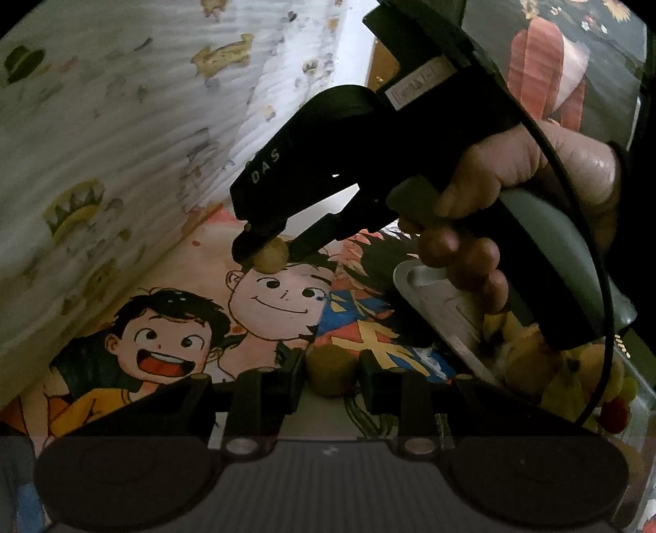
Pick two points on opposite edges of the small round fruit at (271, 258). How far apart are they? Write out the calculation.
True size ≈ 3.0 cm
Endpoints: (259, 271), (286, 244)
Size in the image = √((286 − 259)² + (271 − 244)²) = 38 px
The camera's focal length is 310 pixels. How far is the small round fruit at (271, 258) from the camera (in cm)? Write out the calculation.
Distance = focal length × true size ÷ size in the image = 310 × 3.0 ÷ 38 = 24.5 cm
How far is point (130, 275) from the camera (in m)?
0.161
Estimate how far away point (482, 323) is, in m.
0.233
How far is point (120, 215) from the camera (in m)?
0.130
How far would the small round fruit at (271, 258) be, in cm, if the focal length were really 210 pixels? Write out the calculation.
Distance = focal length × true size ÷ size in the image = 210 × 3.0 ÷ 38 = 16.6 cm
